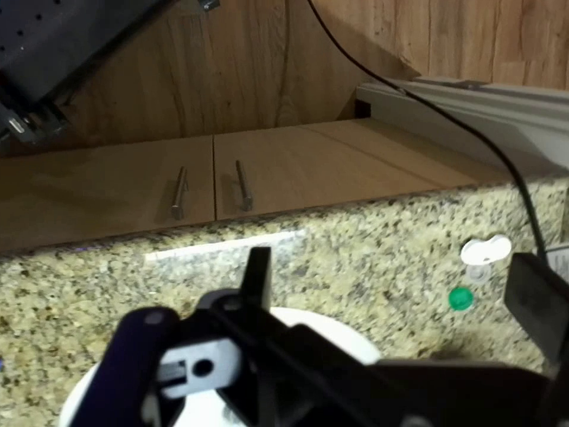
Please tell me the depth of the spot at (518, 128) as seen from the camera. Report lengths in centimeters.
Roughly 59.2 cm.
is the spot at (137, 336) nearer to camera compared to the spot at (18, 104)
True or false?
True.
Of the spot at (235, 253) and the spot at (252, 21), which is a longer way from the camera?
The spot at (252, 21).
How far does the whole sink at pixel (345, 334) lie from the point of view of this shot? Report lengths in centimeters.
Roughly 54.3 cm.
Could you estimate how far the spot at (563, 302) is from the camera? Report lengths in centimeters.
Roughly 12.1 cm.
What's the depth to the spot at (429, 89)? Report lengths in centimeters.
Roughly 94.7 cm.
